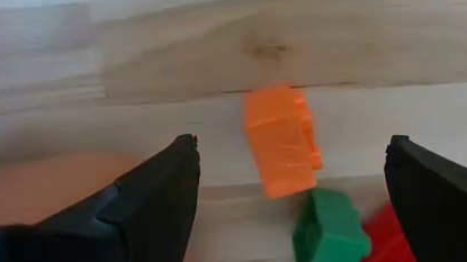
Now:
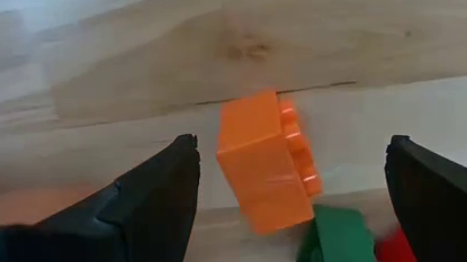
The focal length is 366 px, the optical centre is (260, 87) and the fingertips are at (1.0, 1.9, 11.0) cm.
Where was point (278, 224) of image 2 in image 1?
[287, 188]
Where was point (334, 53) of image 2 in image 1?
[339, 58]
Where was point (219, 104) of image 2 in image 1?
[242, 93]
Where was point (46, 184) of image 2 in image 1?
[88, 153]
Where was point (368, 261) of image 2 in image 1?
[357, 233]
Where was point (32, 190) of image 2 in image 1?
[74, 158]
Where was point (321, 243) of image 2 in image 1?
[317, 216]
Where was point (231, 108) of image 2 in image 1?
[252, 97]
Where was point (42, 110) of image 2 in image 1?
[93, 89]
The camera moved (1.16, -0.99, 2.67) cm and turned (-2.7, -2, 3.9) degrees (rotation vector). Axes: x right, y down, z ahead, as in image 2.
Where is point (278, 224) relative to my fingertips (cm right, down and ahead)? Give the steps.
In image 1: (287, 188)
Lens distortion: small
Corrected for the turn = (287, 188) rotated by (2.7, 2, -3.9) degrees = (306, 168)
Shift in y = 168 - 224 = -56 px
Pixels from centre = 168 - 87 = 81 px
Depth = (focal length * move down - pixels from centre * move ahead) / shift = (366 * (-0.99) - 81 * 2.67) / (-56) = (-362.34 - 216.27) / (-56) = -578.61 / (-56) = 10.3 cm
Right of the camera = (x - centre x) * depth / focal length = (278 - 260) * 10.3 / 366 = 0.5 cm
Down from the camera = (y - centre y) * depth / focal length = (224 - 87) * 10.3 / 366 = 3.9 cm
From the fingertips = (right, down, depth) - fingertips = (0.5, 3.9, 10.3) - (1.0, 1.9, 11.0) = (-0.5, 2.0, -0.7) cm
Between the fingers? maybe
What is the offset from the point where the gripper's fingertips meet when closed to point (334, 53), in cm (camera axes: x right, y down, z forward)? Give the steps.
In image 1: (339, 58)
Lens distortion: small
Corrected for the turn = (339, 58) rotated by (2.7, 2, -3.9) degrees = (350, 34)
Shift in y = 34 - 53 = -19 px
Pixels from centre = 34 - 87 = -53 px
Depth = (focal length * move down - pixels from centre * move ahead) / shift = (366 * (-0.99) - (-53) * 2.67) / (-19) = (-362.34 - (-141.51)) / (-19) = -220.83 / (-19) = 11.6 cm
Right of the camera = (x - centre x) * depth / focal length = (334 - 260) * 11.6 / 366 = 2.3 cm
Down from the camera = (y - centre y) * depth / focal length = (53 - 87) * 11.6 / 366 = -1.1 cm
From the fingertips = (right, down, depth) - fingertips = (2.3, -1.1, 11.6) - (1.0, 1.9, 11.0) = (1.3, -3.0, 0.6) cm
Between the fingers? no
